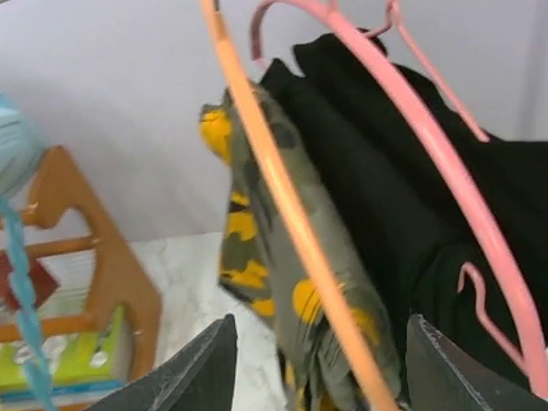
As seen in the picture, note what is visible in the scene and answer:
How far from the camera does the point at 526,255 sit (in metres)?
0.278

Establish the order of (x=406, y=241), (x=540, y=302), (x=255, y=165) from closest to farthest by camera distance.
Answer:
(x=540, y=302), (x=406, y=241), (x=255, y=165)

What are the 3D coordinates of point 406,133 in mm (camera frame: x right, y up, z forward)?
(92, 49, 372)

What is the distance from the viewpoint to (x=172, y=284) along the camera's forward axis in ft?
2.786

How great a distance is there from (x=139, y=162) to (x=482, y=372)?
30.02 inches

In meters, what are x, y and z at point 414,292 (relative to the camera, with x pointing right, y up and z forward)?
(0.077, -0.048, 0.288)

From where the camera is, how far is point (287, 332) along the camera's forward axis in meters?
0.332

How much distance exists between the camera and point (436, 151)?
0.819 ft

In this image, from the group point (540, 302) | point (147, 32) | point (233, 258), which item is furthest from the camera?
point (147, 32)

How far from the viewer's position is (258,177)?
0.375 metres

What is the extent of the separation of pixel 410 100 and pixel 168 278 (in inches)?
25.94

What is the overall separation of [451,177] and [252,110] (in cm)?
10.8

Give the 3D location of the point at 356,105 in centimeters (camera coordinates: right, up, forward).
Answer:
(6.3, 7.4, 41.1)

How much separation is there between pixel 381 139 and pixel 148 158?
50.3 cm

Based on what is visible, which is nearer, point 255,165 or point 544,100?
point 255,165

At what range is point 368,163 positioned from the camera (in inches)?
13.96

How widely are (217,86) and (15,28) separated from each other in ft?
0.782

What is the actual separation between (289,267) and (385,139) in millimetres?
118

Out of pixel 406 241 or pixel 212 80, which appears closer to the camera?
pixel 406 241

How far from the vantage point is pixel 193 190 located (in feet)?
2.794

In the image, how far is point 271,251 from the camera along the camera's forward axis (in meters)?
0.353

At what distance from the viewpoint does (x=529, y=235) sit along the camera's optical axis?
0.278 m

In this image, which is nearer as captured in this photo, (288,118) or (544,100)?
(288,118)
